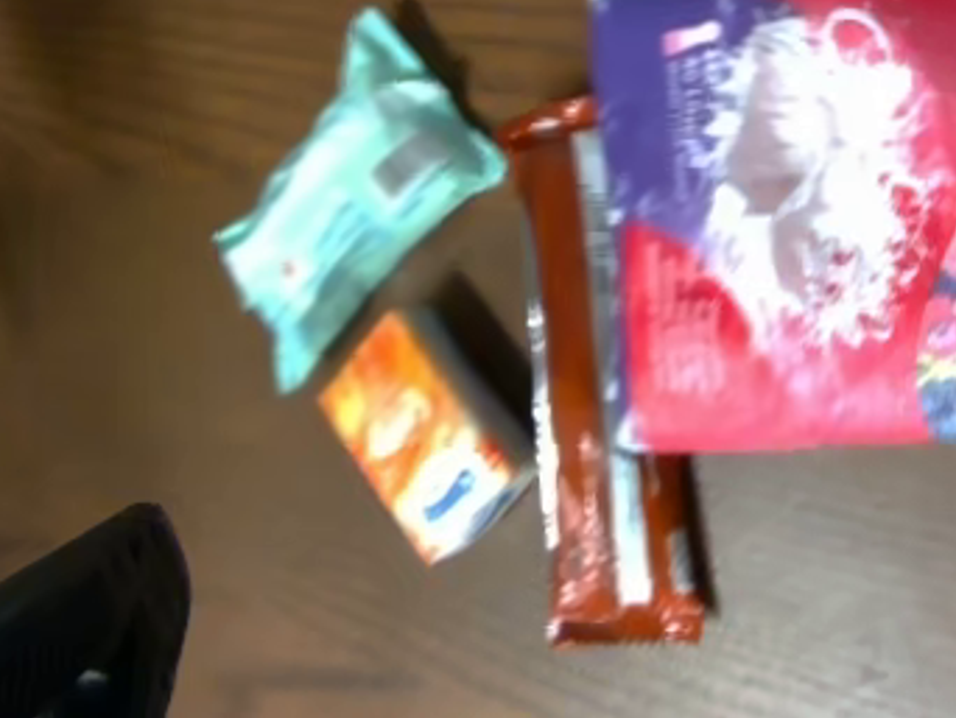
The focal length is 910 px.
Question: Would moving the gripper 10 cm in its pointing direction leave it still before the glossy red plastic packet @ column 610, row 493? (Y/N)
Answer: Y

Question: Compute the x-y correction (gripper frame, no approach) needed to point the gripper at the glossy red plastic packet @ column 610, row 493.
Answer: 0.1 cm to the left and 12.0 cm down

